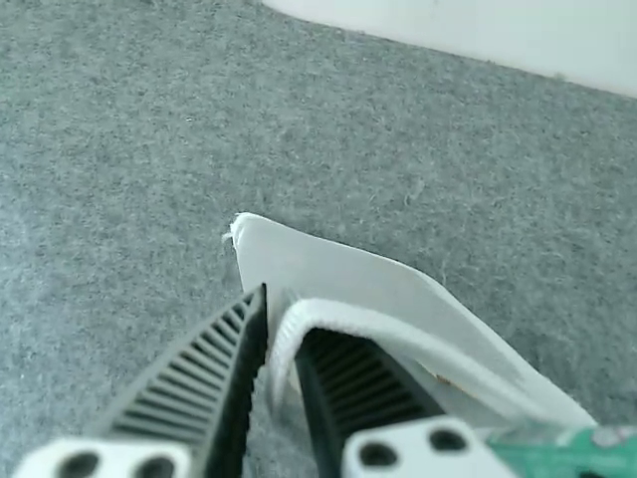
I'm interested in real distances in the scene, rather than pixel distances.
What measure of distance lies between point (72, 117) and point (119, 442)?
0.31 meters

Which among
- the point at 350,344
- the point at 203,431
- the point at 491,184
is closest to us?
the point at 203,431

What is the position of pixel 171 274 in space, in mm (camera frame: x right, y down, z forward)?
(-92, 18, 283)

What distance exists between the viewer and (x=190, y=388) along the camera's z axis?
90 mm

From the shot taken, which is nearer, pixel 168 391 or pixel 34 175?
pixel 168 391

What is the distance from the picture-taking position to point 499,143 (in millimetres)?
347

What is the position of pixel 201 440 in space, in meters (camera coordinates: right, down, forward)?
(-0.020, 0.034, 0.079)

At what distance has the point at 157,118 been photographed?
32.8 cm

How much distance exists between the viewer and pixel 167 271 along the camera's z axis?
0.28 metres

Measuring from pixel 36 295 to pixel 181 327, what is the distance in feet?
0.29

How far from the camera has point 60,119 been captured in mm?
321

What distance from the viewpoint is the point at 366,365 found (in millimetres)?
98

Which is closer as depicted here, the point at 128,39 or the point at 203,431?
the point at 203,431

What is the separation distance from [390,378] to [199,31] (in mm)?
358

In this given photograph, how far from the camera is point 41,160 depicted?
306 millimetres

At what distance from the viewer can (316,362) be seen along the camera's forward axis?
4.10 inches

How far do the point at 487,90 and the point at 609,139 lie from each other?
105mm

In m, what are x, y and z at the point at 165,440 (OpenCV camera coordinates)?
(-0.026, 0.034, 0.078)

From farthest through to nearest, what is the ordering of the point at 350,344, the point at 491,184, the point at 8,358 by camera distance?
the point at 491,184 > the point at 8,358 > the point at 350,344

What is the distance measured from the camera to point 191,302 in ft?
0.91

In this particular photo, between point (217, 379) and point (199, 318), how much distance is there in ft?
0.62

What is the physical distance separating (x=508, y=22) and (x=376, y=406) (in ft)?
1.19

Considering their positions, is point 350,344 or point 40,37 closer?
point 350,344
